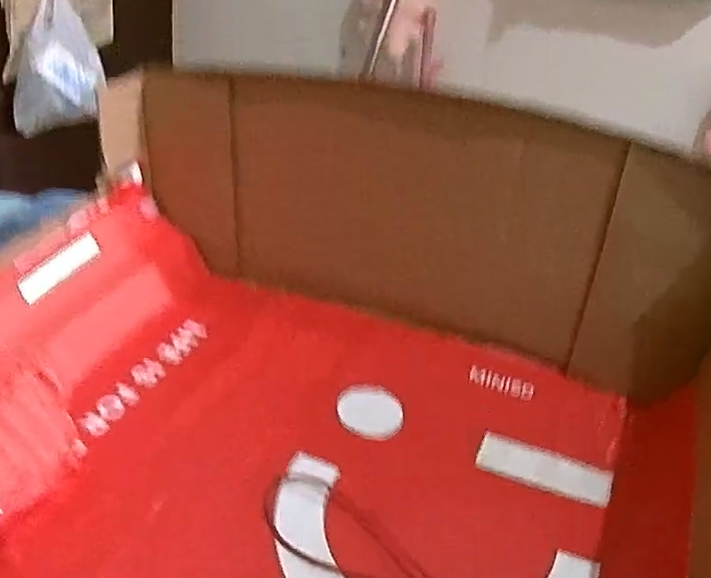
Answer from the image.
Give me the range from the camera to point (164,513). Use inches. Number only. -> 9.2
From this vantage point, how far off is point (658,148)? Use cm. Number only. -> 25.2
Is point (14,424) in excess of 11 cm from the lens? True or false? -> True
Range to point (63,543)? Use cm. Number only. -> 21.6
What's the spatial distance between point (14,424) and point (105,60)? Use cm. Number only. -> 141.7
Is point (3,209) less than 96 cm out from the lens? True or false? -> True
